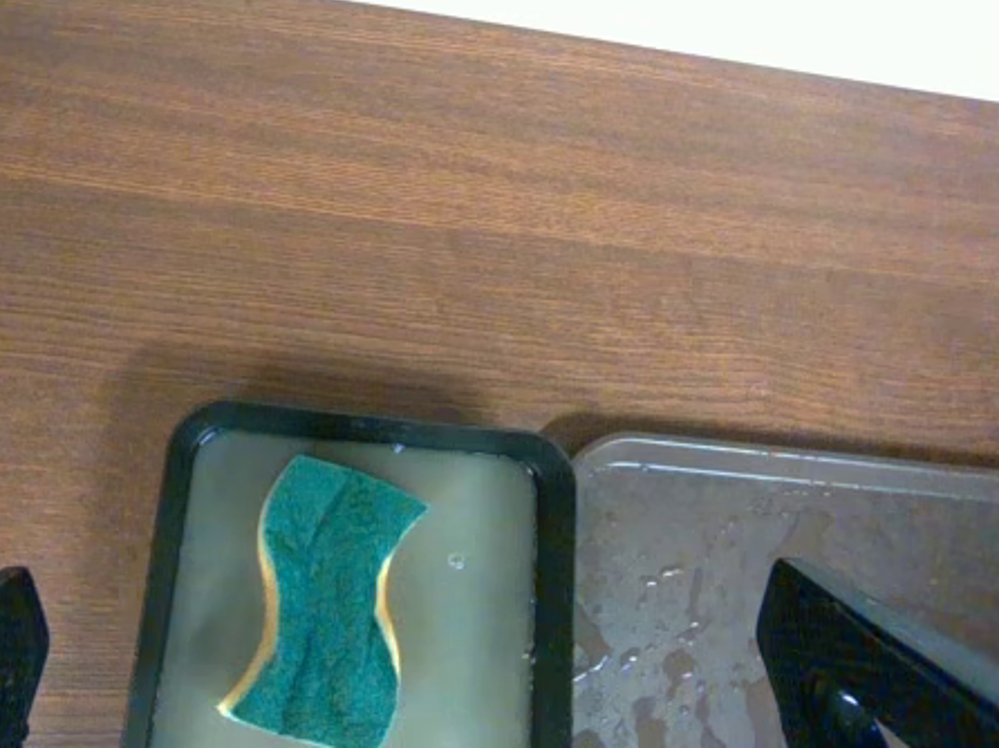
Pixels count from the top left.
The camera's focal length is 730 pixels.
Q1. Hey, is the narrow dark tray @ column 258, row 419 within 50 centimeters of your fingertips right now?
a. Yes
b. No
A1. a

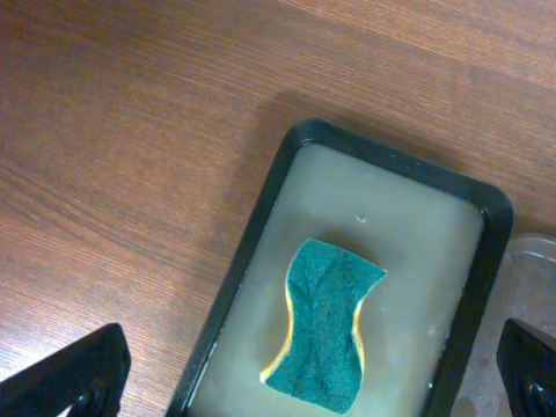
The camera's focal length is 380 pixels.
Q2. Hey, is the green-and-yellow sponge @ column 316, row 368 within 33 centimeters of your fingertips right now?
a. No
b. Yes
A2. b

